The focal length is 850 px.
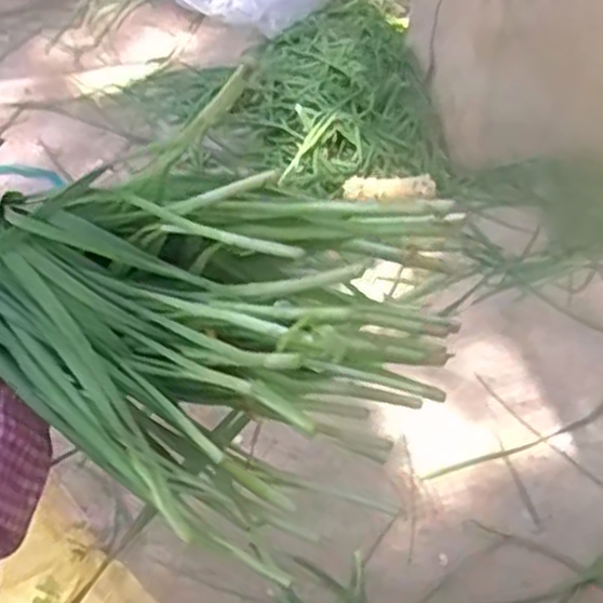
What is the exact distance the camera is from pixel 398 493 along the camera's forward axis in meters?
0.874

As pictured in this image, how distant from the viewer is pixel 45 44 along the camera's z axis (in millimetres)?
1534

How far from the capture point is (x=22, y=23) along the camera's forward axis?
1720 millimetres

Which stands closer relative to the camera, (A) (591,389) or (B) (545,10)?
(A) (591,389)

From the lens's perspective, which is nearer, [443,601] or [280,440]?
[443,601]

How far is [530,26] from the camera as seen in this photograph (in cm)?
107.0

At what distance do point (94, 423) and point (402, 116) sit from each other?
1.029 meters

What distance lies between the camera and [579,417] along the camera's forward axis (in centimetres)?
91.5

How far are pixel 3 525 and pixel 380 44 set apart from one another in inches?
41.88

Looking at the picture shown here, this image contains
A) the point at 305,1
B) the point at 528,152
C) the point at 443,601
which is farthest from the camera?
the point at 305,1

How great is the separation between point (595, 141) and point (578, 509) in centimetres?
60.2

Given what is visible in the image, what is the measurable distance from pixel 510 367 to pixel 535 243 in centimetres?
23.1

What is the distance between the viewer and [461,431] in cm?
91.0

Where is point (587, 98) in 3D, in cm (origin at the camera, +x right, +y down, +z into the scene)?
(39.4, -27.9, 117.7)

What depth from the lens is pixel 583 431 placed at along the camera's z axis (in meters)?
0.906

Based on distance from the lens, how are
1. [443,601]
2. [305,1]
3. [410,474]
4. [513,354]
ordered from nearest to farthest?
[443,601]
[410,474]
[513,354]
[305,1]

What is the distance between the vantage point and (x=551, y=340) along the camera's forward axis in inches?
38.84

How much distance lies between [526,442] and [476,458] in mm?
59

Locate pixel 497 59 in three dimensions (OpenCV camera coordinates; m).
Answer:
(0.258, -0.318, 1.124)

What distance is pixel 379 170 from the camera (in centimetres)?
121.8

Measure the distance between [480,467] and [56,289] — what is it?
658 millimetres

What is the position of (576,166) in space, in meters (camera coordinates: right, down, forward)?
(0.392, -0.192, 1.215)

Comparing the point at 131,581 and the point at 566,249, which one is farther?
the point at 566,249
